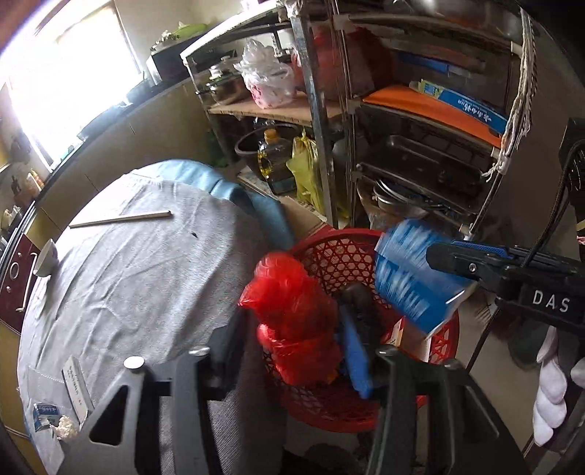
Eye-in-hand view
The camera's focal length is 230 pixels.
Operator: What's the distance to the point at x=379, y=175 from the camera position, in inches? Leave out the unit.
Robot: 18.7
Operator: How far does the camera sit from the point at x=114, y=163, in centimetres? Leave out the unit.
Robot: 102.1
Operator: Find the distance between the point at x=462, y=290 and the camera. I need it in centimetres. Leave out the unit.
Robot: 12.2
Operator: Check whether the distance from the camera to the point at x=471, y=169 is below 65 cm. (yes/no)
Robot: Yes.
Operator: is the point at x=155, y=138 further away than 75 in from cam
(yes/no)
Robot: No.
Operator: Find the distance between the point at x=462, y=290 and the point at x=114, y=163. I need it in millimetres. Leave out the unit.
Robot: 1652
